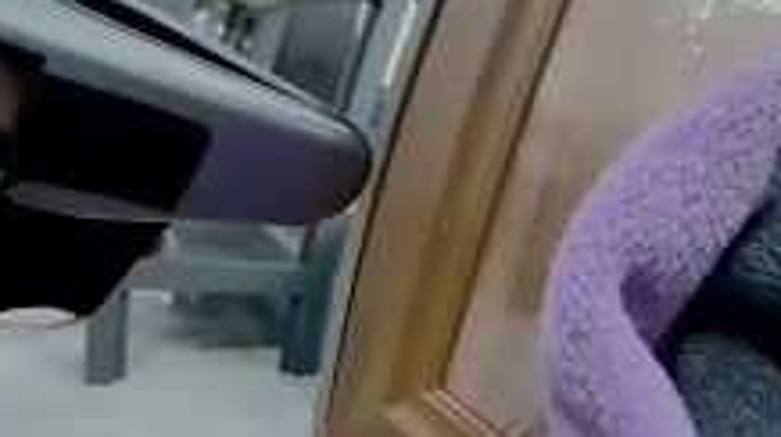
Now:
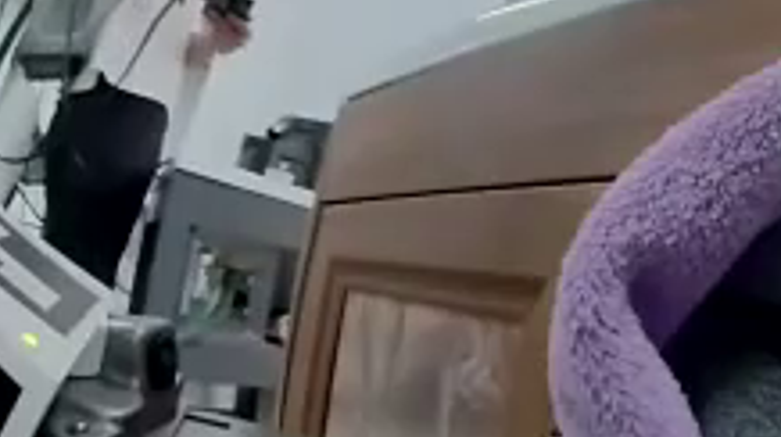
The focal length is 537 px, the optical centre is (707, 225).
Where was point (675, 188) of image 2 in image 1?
moved
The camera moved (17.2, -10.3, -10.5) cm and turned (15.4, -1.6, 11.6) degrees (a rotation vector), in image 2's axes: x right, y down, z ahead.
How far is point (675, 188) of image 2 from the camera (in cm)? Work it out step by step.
Same point in image 1: it moved, so can't triangulate
Depth ≈ 8.3 cm
